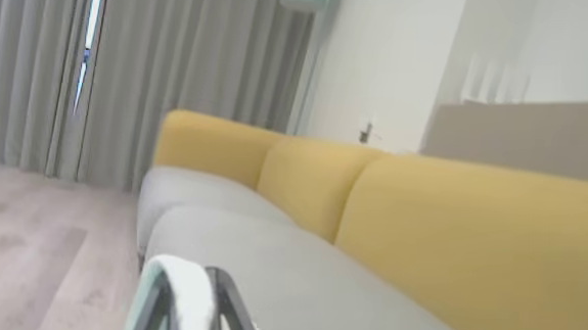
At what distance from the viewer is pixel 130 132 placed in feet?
11.627

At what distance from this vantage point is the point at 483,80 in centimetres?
203.7

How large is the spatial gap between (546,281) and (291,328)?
47.6 centimetres

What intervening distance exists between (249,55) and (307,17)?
1.630 ft

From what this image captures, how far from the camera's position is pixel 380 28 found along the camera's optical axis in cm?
270.3

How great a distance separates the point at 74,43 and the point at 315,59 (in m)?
1.656

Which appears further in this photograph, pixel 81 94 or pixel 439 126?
pixel 81 94

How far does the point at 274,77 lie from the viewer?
382.9 centimetres

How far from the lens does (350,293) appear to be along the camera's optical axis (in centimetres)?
96.1

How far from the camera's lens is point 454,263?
1.154 metres

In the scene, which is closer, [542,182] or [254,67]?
[542,182]

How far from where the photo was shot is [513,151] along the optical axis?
159.5cm

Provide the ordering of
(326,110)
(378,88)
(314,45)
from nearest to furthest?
(378,88)
(326,110)
(314,45)

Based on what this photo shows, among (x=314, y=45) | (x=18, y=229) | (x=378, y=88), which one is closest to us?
(x=18, y=229)

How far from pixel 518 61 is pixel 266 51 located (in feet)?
6.782

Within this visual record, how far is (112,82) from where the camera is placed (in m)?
3.489

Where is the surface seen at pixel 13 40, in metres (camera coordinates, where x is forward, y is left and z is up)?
(3.258, 1.891, 0.873)

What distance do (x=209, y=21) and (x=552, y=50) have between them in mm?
2365

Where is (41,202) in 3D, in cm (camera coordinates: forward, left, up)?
(250.5, 134.8, -18.5)

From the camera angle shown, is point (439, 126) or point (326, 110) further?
point (326, 110)

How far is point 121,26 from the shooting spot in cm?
348.1

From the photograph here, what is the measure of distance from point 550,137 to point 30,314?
1.467 meters

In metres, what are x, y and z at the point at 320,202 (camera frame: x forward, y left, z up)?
(1.926, -0.094, -0.143)
